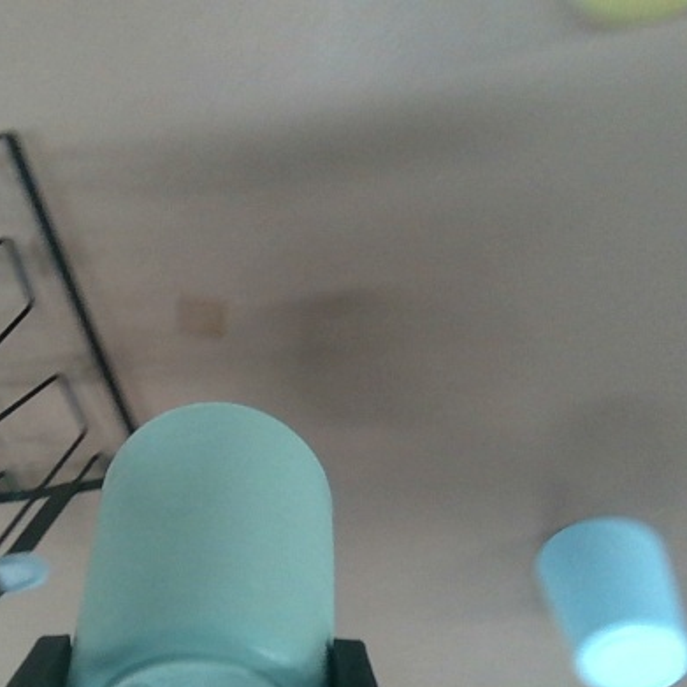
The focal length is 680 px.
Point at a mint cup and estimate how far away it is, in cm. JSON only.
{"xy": [202, 614], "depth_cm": 13.7}
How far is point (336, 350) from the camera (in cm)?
40.0
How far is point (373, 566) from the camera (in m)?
0.474
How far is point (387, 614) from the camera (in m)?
0.494
